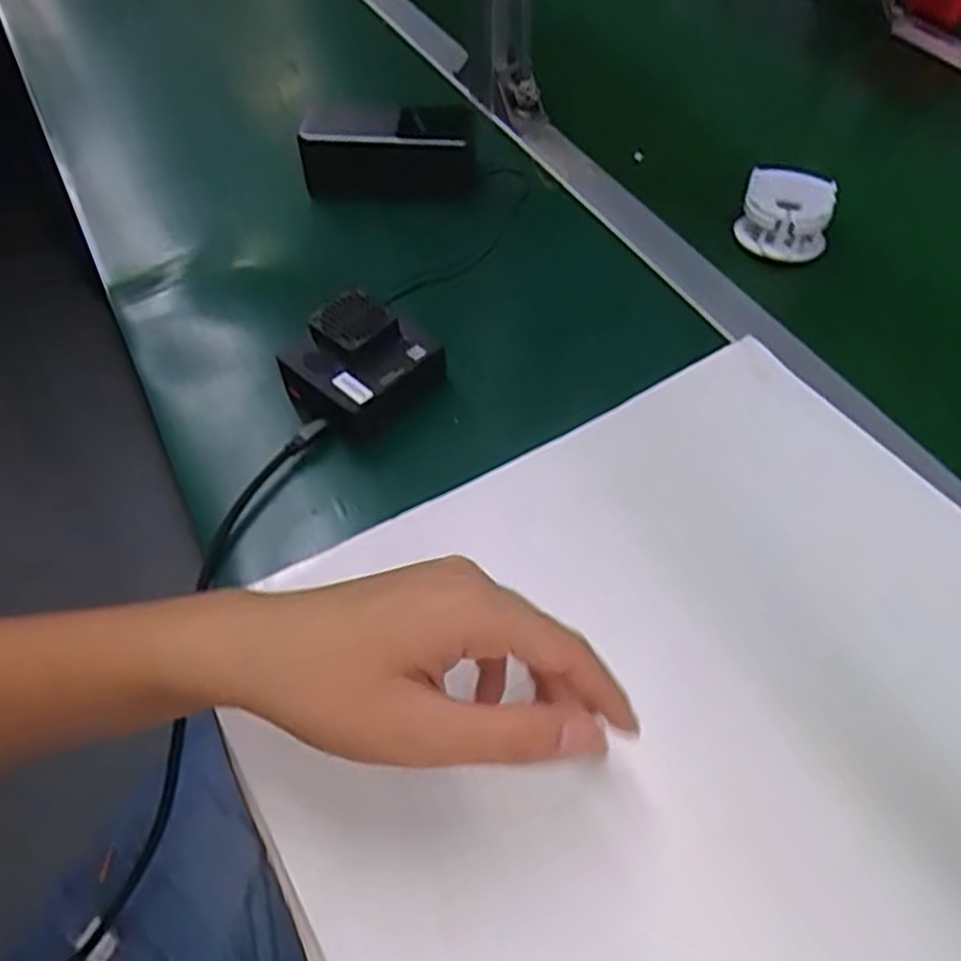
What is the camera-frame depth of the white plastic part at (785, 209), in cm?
59.2
